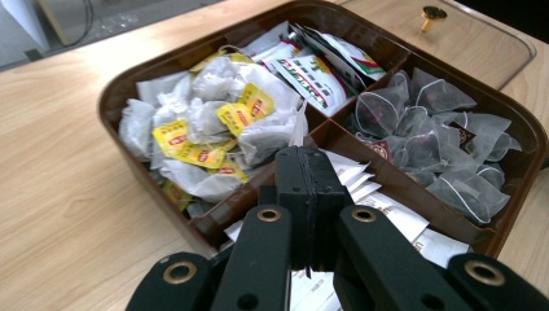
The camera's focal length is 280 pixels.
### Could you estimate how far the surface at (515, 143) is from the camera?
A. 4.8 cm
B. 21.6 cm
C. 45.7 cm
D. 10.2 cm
B.

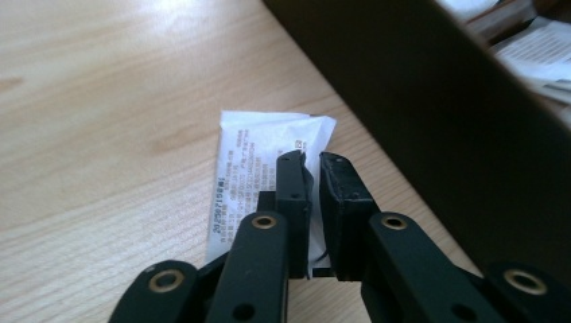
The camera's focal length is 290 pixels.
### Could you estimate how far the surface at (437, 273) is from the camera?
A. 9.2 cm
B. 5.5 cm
B.

